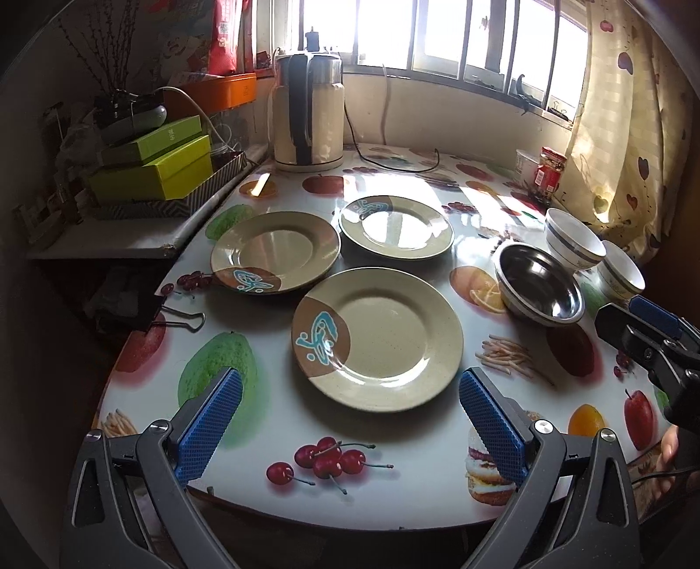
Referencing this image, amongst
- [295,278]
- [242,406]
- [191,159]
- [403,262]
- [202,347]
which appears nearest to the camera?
[242,406]

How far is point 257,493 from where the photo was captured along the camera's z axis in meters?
0.141

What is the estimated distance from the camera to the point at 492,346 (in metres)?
0.230

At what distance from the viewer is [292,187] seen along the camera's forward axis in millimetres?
428

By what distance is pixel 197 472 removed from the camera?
0.200 ft

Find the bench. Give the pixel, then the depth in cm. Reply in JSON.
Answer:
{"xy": [280, 420], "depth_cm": 18.1}

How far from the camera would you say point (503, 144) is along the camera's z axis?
590 mm

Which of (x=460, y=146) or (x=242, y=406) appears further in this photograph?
(x=460, y=146)

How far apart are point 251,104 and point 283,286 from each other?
633 millimetres

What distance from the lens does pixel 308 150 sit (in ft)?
1.455

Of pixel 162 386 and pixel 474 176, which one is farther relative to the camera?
pixel 474 176

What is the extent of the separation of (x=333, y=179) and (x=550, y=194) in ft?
1.576

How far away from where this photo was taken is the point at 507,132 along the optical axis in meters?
0.564

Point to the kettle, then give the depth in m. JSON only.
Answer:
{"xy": [308, 114], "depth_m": 0.358}

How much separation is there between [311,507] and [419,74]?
2.672 feet

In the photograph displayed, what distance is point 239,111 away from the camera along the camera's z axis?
20.46 inches

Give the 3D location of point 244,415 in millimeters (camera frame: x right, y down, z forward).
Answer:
(-80, 93, 182)

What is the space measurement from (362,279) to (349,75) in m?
0.593

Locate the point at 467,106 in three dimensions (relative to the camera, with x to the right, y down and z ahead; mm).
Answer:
(319, -500, 537)
